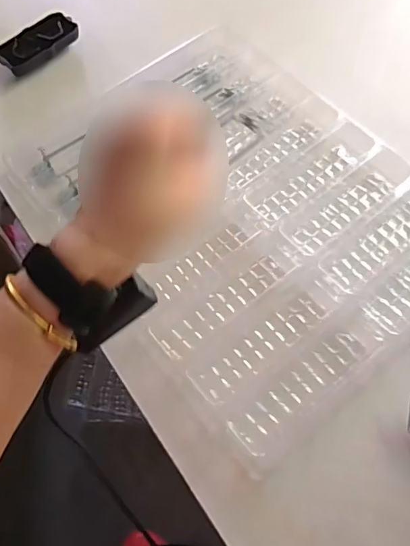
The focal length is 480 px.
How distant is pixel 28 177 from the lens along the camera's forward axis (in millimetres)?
526

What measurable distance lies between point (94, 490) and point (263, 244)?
2.446 ft

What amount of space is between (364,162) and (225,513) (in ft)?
1.284

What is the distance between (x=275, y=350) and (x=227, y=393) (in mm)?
63

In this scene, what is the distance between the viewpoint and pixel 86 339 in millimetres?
325

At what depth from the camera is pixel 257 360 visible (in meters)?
0.460

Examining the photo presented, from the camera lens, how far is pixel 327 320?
1.574 feet

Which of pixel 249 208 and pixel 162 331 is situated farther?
pixel 249 208

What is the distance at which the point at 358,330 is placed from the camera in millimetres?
480

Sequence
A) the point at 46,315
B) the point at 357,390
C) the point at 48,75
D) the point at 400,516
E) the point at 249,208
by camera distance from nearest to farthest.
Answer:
1. the point at 46,315
2. the point at 400,516
3. the point at 357,390
4. the point at 249,208
5. the point at 48,75

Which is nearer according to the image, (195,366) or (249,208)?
(195,366)

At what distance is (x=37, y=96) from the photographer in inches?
23.27

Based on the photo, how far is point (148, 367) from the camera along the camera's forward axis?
0.449m

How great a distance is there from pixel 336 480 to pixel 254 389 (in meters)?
0.099

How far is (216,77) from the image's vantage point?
60.4cm

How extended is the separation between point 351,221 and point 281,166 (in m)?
0.100

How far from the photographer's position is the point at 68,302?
0.961 ft

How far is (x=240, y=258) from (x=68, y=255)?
0.246m

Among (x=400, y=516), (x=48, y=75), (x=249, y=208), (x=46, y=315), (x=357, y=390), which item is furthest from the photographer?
(x=48, y=75)

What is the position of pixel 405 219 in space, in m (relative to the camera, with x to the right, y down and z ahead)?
(0.209, -0.057, 0.532)

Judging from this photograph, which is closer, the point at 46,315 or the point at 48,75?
the point at 46,315

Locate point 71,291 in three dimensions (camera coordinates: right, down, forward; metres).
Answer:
(-0.084, 0.011, 0.292)

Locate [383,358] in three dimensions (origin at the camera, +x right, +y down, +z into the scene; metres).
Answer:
(0.164, 0.080, 0.469)
